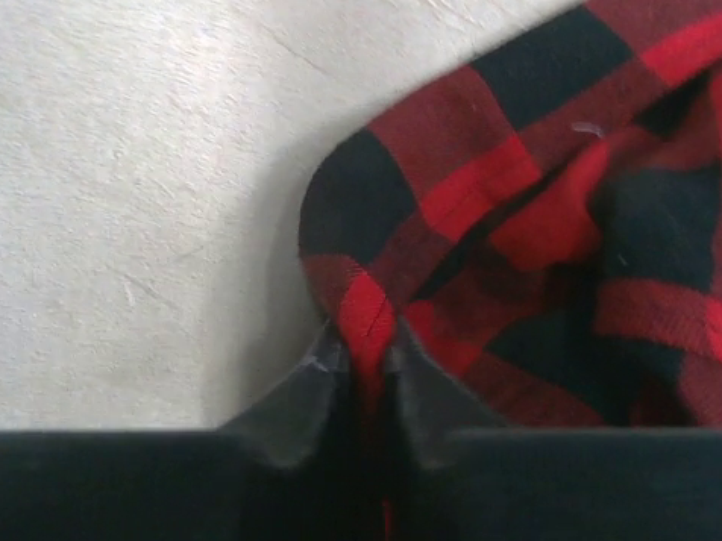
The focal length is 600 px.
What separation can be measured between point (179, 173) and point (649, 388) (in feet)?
0.383

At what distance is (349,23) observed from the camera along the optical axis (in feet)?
0.517

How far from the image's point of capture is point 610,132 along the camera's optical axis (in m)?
0.151

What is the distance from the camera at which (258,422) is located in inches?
3.19

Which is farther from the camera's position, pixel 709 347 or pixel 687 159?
pixel 687 159

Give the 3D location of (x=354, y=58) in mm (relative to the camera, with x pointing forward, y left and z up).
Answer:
(160, 2, 57)

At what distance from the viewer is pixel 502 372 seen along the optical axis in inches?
5.59

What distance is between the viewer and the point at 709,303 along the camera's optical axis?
0.364 feet

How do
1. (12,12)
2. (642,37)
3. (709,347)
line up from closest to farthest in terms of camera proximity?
(709,347) → (12,12) → (642,37)

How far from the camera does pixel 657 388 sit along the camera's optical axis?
0.112m

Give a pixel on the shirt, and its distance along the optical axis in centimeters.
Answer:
(604,191), 13.9 centimeters

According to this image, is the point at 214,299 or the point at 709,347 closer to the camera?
the point at 709,347

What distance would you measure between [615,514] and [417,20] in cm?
15.6

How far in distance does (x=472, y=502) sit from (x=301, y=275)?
0.135m

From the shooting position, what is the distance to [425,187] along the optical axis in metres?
0.149

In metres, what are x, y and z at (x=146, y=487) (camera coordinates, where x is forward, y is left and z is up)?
(0.033, 0.012, -0.012)

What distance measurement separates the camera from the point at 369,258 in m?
0.137

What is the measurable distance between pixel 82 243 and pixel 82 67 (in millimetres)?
41
